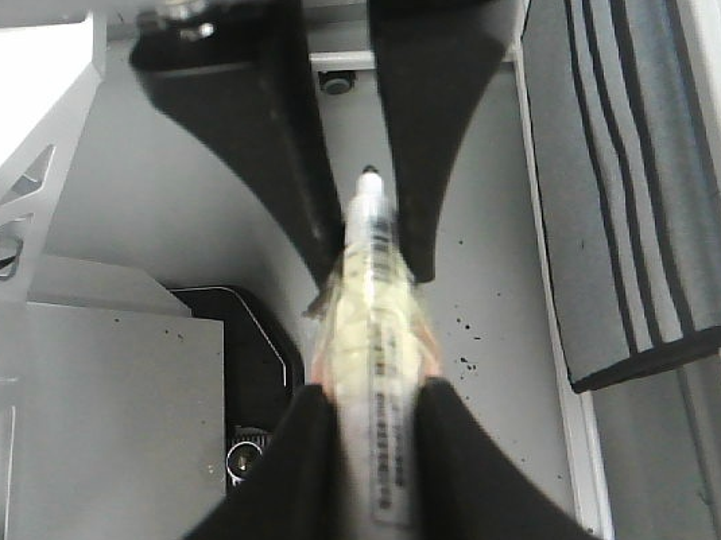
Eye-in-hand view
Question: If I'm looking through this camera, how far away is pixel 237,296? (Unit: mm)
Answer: about 974 mm

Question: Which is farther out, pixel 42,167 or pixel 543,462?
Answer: pixel 543,462

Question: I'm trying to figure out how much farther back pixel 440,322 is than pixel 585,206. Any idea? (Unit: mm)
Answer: about 538 mm

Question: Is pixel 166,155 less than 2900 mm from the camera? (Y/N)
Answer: Y

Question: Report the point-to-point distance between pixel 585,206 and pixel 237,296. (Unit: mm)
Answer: about 584 mm

